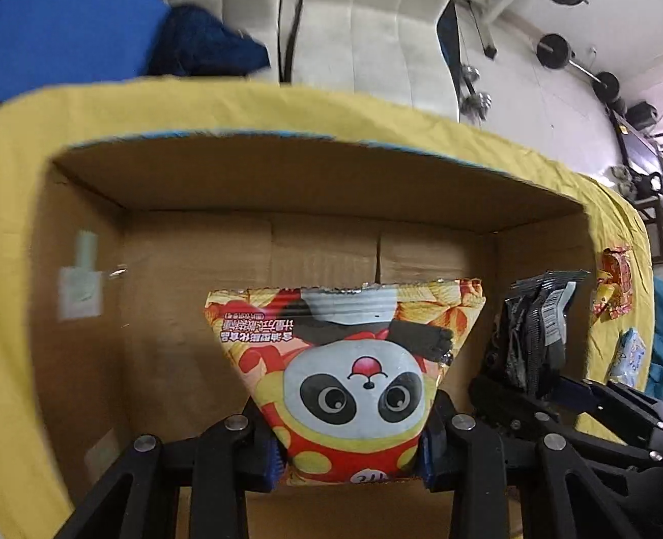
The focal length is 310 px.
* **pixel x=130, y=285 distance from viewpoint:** 19 centimeters.
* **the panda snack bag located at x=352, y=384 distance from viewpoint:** 7 centimeters.
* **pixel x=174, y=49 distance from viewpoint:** 43 centimeters.
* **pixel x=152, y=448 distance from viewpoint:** 6 centimeters.
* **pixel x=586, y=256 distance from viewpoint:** 17 centimeters.
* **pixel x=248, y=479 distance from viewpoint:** 6 centimeters.
